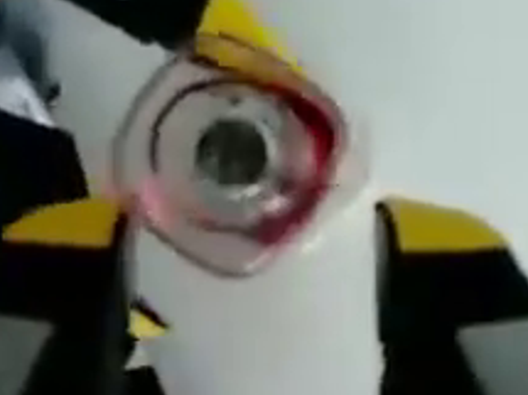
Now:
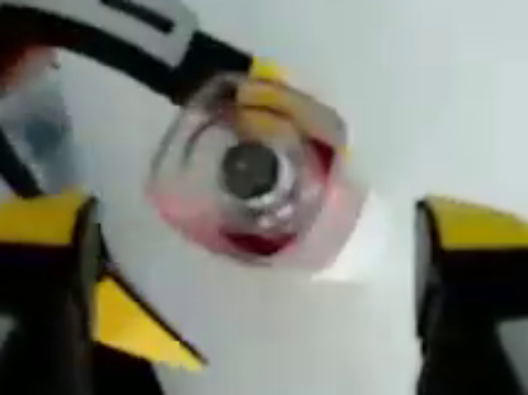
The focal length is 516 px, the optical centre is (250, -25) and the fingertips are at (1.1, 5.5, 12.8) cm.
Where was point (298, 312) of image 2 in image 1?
[270, 273]
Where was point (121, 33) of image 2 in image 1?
out of view
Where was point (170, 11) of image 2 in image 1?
out of view
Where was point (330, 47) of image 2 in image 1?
out of view
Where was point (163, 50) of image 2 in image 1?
out of view
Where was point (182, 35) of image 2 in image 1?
out of view
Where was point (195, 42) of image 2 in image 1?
out of view
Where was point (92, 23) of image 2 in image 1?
out of view
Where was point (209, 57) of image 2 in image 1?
out of view
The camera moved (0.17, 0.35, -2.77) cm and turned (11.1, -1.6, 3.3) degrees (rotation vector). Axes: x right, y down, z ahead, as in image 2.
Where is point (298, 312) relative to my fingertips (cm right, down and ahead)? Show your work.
In image 1: (270, 273)
Lens distortion: too large to triangulate
Depth by eye ~ 22.1 cm
Right of the camera ~ 2.4 cm
Down from the camera ~ 17.2 cm
Offset = (right, down, depth) - fingertips = (2.4, 17.2, 22.1) - (1.1, 5.5, 12.8) = (1.3, 11.7, 9.3) cm
Between the fingers? no
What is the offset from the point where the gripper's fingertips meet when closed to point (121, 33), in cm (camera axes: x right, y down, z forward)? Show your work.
In image 1: out of view, so can't triangulate
Depth by eye ~ 16.9 cm
Right of the camera = (x - centre x) * depth / focal length = (121 - 250) * 16.9 / 516 = -4.2 cm
Down from the camera = (y - centre y) * depth / focal length = (33 - (-25)) * 16.9 / 516 = 1.9 cm
Offset = (right, down, depth) - fingertips = (-4.2, 1.9, 16.9) - (1.1, 5.5, 12.8) = (-5.3, -3.6, 4.1) cm
Between the fingers? no
